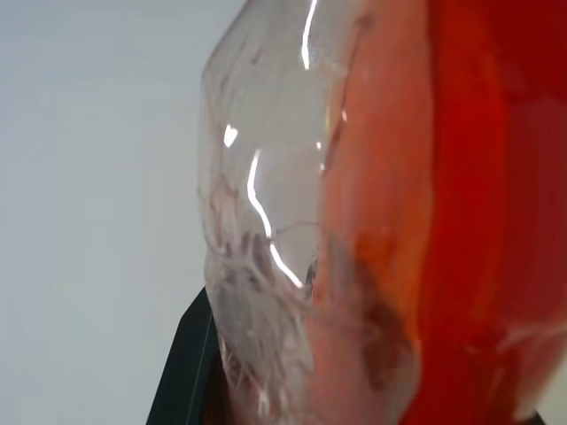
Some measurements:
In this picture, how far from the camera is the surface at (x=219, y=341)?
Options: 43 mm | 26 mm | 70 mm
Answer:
70 mm
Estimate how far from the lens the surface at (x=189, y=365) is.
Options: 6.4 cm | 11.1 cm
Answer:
6.4 cm
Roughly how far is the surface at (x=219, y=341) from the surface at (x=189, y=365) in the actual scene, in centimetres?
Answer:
0.8 cm
